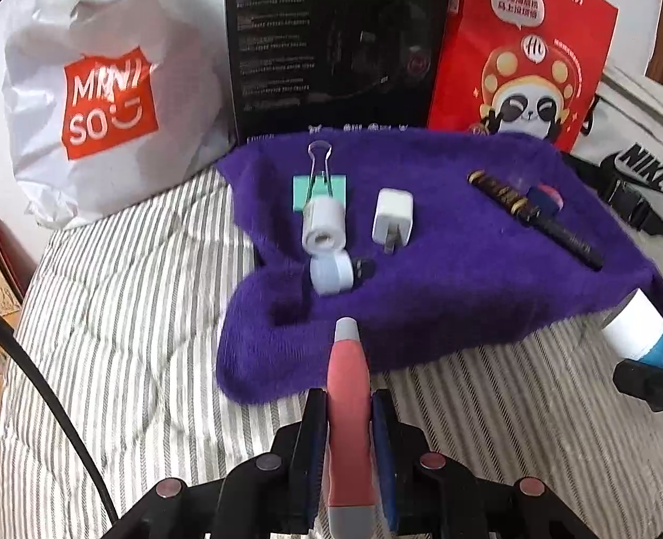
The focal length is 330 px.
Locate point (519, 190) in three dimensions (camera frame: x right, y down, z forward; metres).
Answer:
(0.195, -0.089, 0.298)

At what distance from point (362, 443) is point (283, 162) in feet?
0.793

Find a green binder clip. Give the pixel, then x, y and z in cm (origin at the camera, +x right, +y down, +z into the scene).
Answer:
[320, 185], at (-0.9, -6.6, 25.1)

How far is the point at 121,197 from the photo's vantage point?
10.27 inches

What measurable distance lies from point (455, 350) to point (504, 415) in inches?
1.93

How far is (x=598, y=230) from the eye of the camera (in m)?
0.248

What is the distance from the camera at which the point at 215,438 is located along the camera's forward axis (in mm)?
147

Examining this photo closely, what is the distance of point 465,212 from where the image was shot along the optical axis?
0.864ft

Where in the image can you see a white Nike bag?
(657, 164)

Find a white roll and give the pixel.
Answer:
(324, 225)

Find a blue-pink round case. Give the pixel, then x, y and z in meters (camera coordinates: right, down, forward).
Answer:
(548, 198), at (0.207, -0.076, 0.262)

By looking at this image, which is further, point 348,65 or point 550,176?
point 550,176

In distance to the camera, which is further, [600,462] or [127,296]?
[127,296]

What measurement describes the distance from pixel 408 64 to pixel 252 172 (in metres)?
0.197

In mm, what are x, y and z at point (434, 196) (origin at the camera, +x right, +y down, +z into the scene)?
(89, -66, 275)

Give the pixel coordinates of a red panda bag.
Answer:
(529,52)

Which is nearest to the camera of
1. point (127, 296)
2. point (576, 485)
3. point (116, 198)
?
point (576, 485)

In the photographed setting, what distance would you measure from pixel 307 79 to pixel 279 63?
0.107 feet

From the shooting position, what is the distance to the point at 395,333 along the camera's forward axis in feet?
0.507

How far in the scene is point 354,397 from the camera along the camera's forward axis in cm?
11.1

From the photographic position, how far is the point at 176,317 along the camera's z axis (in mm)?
197

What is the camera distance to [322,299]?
19.7cm

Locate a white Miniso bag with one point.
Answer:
(103, 100)
